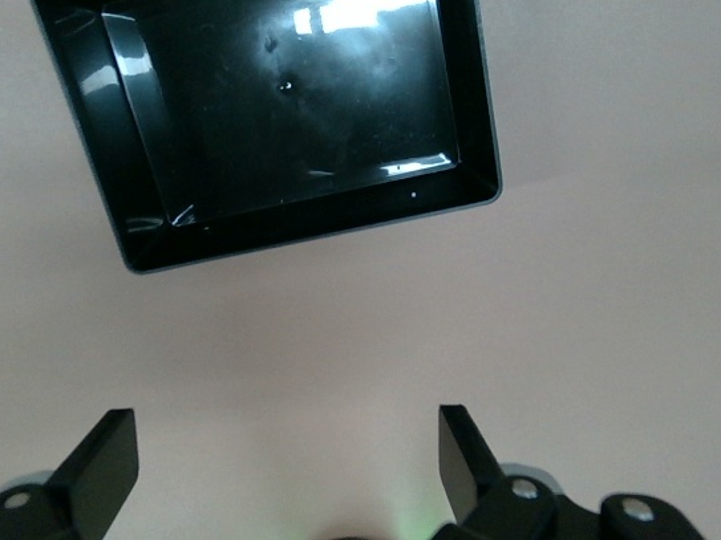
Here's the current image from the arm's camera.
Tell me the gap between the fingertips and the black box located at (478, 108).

32.6cm from the fingertips.

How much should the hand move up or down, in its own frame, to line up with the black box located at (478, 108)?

Move the gripper 12.7cm up.

